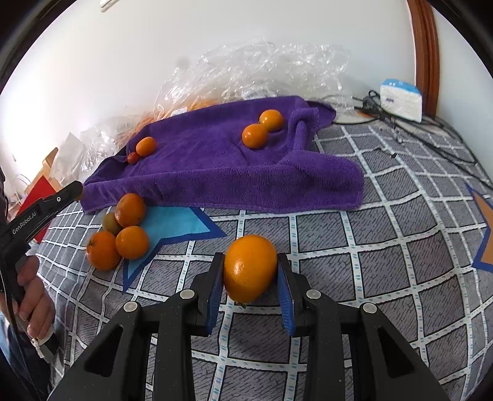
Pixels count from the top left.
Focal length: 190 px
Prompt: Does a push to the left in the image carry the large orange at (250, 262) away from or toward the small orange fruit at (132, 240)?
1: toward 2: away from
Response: 1: toward

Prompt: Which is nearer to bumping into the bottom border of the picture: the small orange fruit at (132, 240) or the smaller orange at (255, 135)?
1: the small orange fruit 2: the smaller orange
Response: 1: the small orange fruit

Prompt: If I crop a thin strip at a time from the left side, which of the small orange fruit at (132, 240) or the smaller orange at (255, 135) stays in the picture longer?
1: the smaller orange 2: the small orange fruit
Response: 1: the smaller orange

